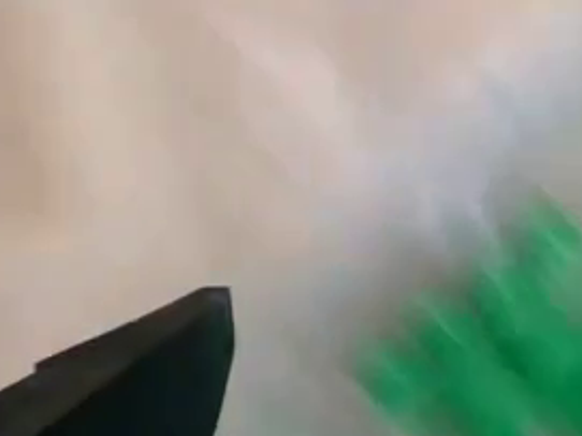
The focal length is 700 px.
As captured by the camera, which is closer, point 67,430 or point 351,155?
point 67,430

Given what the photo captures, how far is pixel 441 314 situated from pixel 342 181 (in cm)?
8.0

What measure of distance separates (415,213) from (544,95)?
88mm

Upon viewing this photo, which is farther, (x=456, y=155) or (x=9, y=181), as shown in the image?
(x=9, y=181)

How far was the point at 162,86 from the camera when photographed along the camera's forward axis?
0.35 m

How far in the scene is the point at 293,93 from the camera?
342mm

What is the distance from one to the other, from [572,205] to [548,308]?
0.06 meters

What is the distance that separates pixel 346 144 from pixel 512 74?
0.294 feet

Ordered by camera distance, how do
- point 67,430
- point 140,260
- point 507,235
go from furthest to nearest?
point 140,260
point 507,235
point 67,430

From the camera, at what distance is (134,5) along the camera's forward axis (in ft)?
1.16

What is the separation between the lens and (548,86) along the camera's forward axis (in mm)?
328

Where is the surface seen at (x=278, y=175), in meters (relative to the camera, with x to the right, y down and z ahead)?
(-0.004, -0.021, 0.342)

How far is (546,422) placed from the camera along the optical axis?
0.30 m

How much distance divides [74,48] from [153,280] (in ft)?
0.39

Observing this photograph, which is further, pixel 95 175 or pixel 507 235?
pixel 95 175

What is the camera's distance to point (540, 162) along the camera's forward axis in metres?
0.33

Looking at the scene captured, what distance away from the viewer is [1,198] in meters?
0.36

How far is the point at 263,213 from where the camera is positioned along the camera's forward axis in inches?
13.46

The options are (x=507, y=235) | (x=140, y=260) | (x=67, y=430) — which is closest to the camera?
(x=67, y=430)

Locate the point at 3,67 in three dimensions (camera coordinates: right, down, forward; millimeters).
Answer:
(-135, -72, 358)

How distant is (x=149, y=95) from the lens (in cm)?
35.0

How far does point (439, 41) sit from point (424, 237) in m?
0.10

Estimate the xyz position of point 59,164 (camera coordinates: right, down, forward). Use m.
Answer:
(-0.107, -0.026, 0.353)
